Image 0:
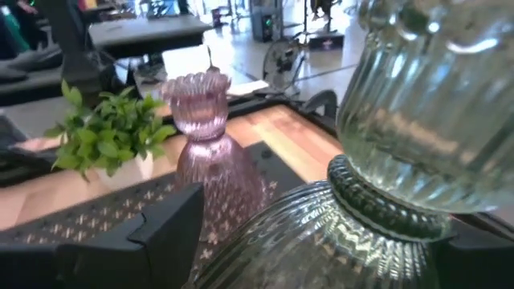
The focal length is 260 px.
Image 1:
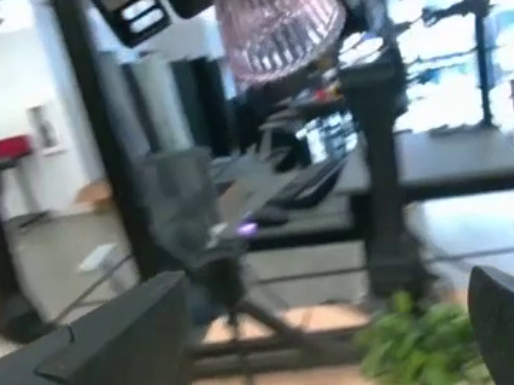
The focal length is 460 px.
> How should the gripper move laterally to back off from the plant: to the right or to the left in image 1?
left
